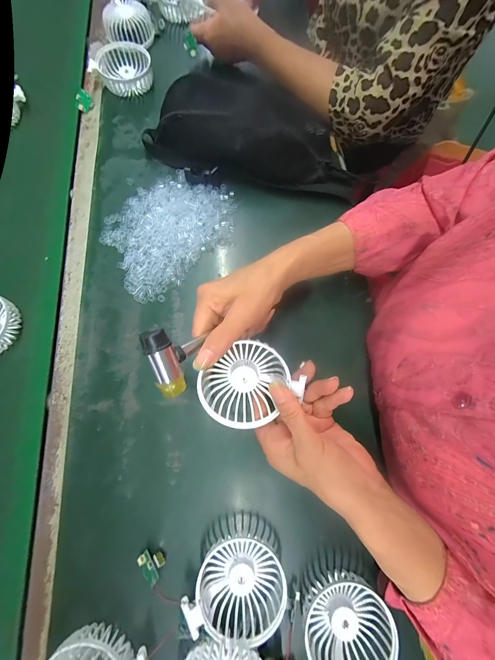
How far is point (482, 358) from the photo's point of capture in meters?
0.199

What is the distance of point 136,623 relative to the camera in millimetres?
271

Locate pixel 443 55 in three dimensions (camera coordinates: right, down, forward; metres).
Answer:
(0.269, -0.376, 0.348)

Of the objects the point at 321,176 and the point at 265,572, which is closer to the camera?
the point at 265,572

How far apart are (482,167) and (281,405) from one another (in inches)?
11.22

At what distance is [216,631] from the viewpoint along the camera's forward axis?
0.247 metres

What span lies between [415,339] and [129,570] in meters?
0.390

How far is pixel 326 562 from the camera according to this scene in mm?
287

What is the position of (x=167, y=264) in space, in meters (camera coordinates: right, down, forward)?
(-0.114, -0.093, 0.361)

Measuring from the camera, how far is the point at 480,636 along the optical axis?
18.8 centimetres

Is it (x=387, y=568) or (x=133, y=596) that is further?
(x=133, y=596)

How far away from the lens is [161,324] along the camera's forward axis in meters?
0.351

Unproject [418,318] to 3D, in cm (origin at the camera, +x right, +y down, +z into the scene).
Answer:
(16.9, -1.2, 25.1)

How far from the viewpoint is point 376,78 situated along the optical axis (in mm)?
387

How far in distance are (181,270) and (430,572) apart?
0.402 metres

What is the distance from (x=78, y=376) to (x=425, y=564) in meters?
0.403

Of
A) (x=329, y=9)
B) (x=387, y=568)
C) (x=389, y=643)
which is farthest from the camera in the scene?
(x=329, y=9)

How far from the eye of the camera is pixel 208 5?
1.365 ft

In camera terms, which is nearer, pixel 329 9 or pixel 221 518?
pixel 221 518

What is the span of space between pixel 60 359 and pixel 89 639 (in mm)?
295

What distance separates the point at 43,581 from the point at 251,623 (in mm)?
230

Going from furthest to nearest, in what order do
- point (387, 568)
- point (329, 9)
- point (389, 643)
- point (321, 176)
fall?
point (329, 9)
point (321, 176)
point (389, 643)
point (387, 568)

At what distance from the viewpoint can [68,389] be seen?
328 mm
